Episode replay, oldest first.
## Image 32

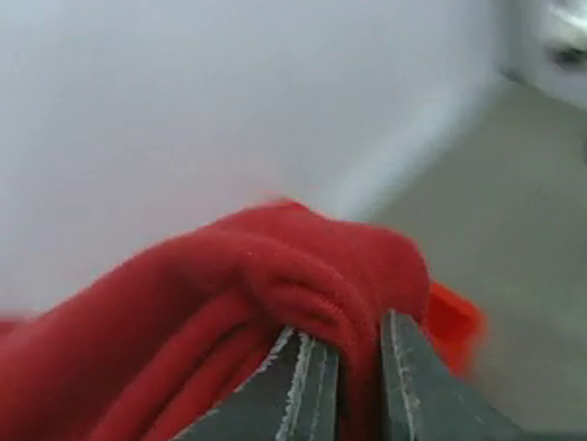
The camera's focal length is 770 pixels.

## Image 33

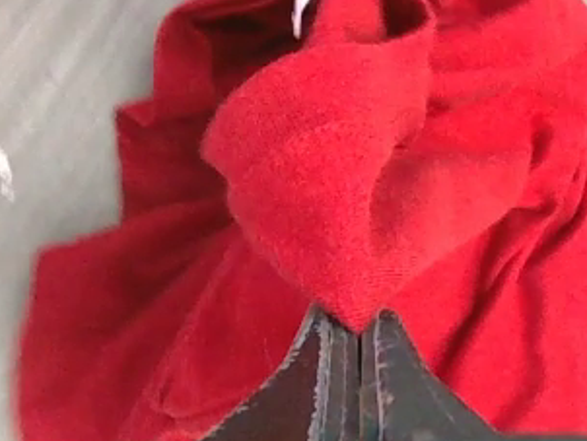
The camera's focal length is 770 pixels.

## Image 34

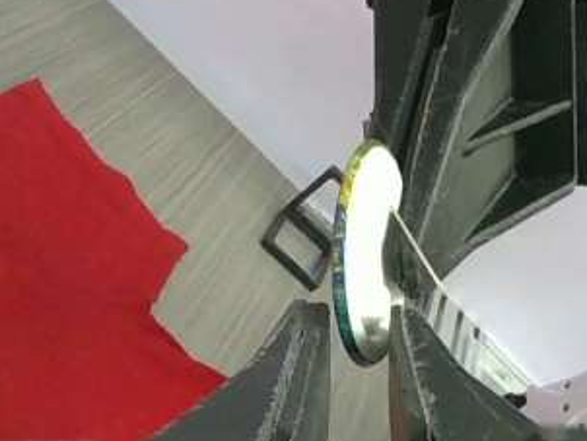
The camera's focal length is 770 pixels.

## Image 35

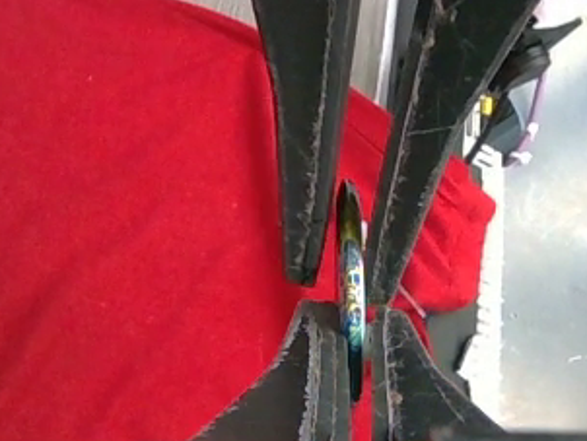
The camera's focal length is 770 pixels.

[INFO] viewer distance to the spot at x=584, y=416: 56.9cm
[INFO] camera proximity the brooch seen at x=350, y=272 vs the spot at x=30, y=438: The brooch seen at x=350, y=272
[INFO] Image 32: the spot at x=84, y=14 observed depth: 61.4cm
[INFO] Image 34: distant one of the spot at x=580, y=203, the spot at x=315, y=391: The spot at x=580, y=203
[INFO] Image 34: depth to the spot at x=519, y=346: 91.1cm
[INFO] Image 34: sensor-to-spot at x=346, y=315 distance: 13.2cm
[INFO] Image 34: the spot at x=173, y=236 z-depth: 64.1cm
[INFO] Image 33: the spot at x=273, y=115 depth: 15.3cm
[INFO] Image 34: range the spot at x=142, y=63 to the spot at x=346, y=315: 67.7cm
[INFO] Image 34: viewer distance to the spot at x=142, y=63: 76.8cm
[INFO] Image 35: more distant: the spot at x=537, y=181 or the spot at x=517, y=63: The spot at x=537, y=181
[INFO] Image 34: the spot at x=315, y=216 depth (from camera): 79.6cm
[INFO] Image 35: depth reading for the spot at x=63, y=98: 46.6cm
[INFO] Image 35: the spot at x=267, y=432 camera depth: 8.5cm
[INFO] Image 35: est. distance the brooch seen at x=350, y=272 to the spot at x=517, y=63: 42.1cm
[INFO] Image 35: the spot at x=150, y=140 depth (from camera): 48.3cm
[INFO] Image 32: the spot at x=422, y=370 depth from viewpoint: 10.3cm
